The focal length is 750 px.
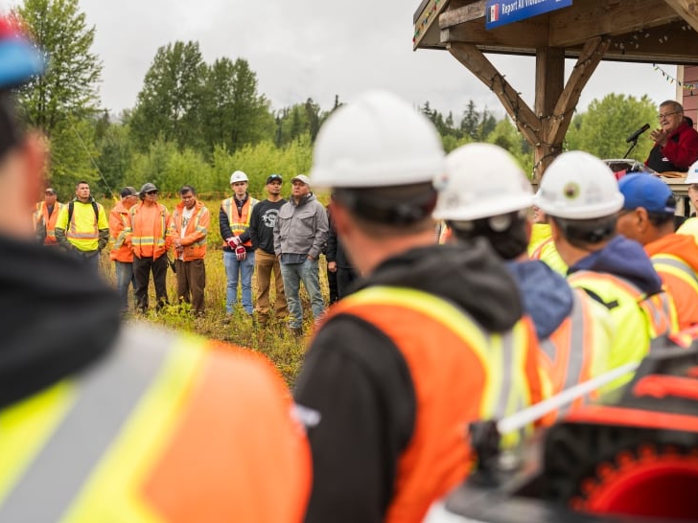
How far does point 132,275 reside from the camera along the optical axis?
11832 millimetres

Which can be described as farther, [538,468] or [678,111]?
[678,111]

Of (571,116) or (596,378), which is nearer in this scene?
(596,378)

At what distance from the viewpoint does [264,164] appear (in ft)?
164

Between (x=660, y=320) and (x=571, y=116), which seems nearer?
(x=660, y=320)

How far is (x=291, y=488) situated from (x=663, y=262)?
3.09 meters

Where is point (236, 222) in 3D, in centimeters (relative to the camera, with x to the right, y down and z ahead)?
(-161, -55, 1080)

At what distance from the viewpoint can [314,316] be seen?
10.1 m

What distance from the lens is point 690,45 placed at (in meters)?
9.63

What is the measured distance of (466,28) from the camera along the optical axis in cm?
874

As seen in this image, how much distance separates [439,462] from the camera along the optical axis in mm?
1594

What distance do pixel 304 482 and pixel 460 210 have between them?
121 cm

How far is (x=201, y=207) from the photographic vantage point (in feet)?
37.5

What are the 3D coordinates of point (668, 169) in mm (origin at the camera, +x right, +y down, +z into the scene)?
(3569, -1033, 8386)

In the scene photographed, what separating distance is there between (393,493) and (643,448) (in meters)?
0.53

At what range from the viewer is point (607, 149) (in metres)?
74.3

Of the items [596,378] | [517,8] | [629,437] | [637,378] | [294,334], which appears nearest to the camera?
[629,437]

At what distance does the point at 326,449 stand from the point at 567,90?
7.85 metres

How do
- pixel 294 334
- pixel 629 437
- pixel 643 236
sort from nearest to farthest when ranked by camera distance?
pixel 629 437 → pixel 643 236 → pixel 294 334

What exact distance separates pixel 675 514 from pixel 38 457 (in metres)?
1.18

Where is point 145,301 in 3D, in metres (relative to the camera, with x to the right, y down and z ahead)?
(-3.12, 0.61, 11.58)

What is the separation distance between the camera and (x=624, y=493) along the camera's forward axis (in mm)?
1309

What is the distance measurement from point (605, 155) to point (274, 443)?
77376 millimetres
